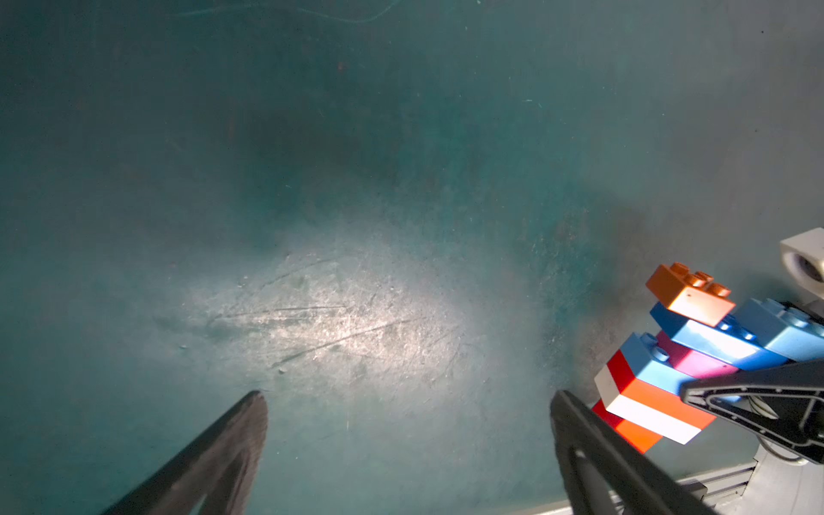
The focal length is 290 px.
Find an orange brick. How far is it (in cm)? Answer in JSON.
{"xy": [691, 295], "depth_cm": 17.3}
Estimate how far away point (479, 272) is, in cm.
19.7
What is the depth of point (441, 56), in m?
0.156
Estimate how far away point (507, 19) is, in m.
0.165
